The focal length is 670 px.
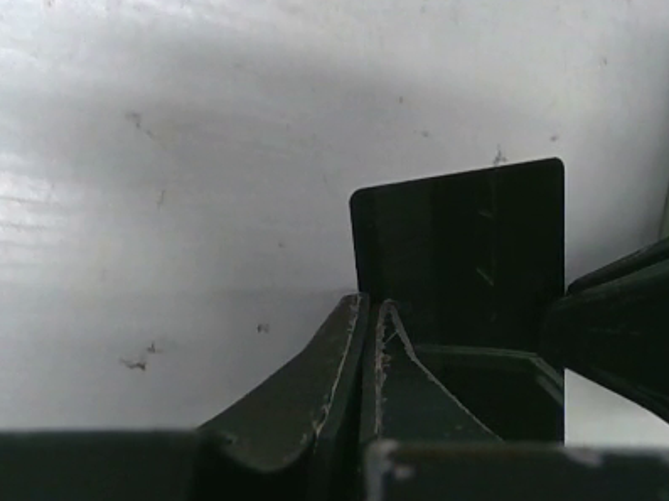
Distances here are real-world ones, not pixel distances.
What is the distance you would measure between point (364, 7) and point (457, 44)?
22 millimetres

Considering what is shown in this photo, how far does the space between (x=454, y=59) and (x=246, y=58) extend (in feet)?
0.14

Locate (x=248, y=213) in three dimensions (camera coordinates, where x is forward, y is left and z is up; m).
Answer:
(0.140, 0.018, 0.008)

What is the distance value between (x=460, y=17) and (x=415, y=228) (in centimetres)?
4.6

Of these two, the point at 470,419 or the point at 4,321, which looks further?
the point at 4,321

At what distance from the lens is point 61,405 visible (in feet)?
0.47

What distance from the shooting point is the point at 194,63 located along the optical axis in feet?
0.42

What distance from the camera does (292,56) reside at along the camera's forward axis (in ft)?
0.43

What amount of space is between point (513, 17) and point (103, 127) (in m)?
0.09

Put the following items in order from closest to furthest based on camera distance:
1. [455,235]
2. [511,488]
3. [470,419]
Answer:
1. [511,488]
2. [470,419]
3. [455,235]

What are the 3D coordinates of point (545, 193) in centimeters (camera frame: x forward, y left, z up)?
(15.3, -5.0, 1.4)

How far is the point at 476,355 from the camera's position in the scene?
0.16 metres

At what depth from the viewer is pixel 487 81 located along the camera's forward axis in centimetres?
14.4

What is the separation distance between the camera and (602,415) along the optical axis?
0.18m

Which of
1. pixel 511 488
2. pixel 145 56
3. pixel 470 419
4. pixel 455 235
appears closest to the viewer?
pixel 511 488

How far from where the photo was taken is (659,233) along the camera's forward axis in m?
0.17

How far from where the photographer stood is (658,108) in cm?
15.7

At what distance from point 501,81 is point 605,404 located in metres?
0.10

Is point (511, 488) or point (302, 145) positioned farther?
point (302, 145)

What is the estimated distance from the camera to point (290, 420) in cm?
8.3

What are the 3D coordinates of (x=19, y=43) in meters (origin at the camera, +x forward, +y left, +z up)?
(0.120, 0.055, 0.037)

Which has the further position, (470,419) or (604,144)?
(604,144)

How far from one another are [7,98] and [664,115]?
14.5 cm
